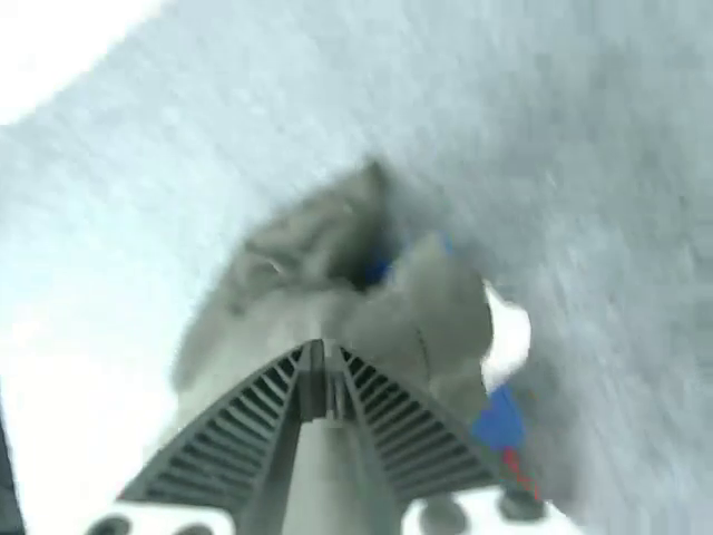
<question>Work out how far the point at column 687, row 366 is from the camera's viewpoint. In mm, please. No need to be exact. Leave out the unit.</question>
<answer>243</answer>
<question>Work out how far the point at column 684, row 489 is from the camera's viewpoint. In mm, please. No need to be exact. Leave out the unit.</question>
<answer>241</answer>
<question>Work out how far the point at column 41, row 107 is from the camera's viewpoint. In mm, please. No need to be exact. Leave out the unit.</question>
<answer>426</answer>
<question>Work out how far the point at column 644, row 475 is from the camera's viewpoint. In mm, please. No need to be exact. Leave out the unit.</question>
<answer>248</answer>
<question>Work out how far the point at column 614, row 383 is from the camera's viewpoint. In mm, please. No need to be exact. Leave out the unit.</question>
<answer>255</answer>
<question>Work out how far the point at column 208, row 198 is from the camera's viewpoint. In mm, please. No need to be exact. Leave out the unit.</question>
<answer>356</answer>
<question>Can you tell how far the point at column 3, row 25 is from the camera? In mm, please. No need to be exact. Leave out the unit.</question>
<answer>373</answer>
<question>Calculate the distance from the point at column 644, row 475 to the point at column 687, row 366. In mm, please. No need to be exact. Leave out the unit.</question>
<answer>58</answer>
